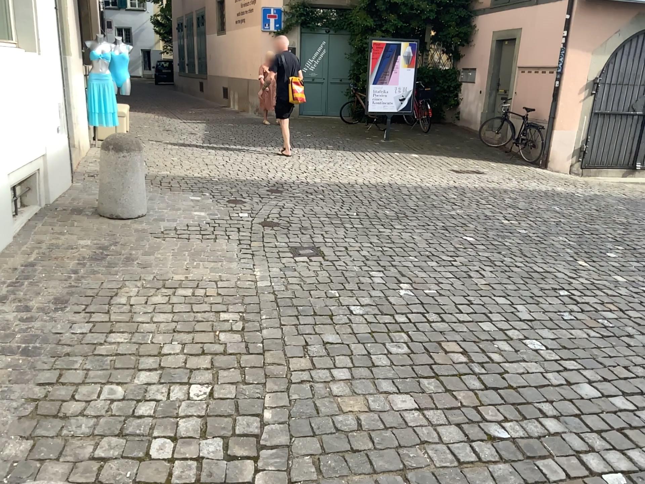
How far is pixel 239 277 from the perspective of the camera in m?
3.54

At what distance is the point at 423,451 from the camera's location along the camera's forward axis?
2.06m

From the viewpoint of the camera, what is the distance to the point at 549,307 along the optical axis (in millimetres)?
3527

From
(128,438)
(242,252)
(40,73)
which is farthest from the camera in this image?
(40,73)

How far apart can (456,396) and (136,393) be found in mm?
1401

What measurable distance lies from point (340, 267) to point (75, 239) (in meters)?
1.95

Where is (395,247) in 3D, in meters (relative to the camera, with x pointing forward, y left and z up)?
(4.47, -0.65, -0.04)

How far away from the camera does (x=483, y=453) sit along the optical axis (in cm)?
208

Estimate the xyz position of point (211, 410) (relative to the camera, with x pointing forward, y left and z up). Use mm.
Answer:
(2176, 429, -684)

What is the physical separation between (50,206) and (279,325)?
2.84 metres

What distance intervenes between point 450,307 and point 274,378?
1.39m

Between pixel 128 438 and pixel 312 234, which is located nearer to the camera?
pixel 128 438

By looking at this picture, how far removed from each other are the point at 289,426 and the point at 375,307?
4.13ft

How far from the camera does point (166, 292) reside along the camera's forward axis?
3.21m

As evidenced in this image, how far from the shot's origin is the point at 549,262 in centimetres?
450

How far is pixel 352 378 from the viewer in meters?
2.48

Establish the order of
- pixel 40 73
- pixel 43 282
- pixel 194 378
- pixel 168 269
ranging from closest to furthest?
pixel 194 378, pixel 43 282, pixel 168 269, pixel 40 73

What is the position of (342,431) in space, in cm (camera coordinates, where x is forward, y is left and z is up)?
(212, -10, -75)

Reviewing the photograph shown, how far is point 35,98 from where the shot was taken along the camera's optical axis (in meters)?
4.31

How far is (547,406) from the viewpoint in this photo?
2424mm

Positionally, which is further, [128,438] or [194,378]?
[194,378]

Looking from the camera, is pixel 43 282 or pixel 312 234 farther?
pixel 312 234

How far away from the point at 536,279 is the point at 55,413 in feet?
10.9
